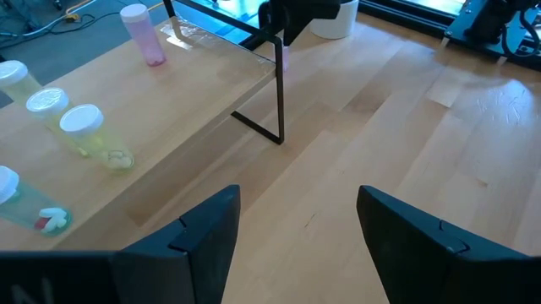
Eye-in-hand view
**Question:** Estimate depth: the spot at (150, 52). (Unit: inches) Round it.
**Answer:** 12 inches

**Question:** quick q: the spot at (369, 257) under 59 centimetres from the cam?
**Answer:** yes

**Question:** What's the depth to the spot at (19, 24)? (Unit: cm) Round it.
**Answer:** 257 centimetres

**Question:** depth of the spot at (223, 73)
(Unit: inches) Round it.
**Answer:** 12 inches

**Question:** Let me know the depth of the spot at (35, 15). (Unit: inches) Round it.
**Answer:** 104 inches

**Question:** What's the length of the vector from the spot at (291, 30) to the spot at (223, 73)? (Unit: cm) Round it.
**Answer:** 18 centimetres

